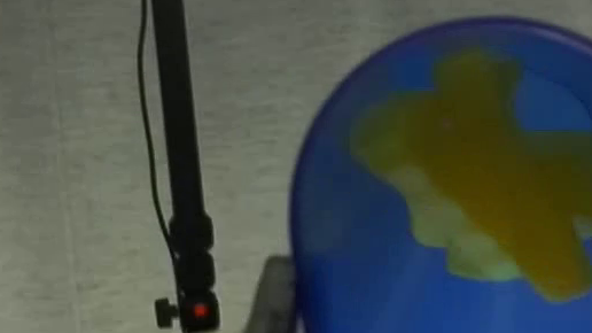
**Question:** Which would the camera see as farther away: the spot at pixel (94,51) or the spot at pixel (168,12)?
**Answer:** the spot at pixel (94,51)

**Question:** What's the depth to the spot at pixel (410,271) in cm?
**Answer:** about 15.0 centimeters

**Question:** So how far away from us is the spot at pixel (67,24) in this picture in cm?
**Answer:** about 102.5 centimeters

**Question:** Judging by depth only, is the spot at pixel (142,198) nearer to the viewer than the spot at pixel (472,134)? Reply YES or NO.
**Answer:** NO

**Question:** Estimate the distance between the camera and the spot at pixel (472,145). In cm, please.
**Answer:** about 14.9 centimeters

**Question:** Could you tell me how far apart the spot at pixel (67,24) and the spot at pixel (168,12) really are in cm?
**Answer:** about 41.7 centimeters

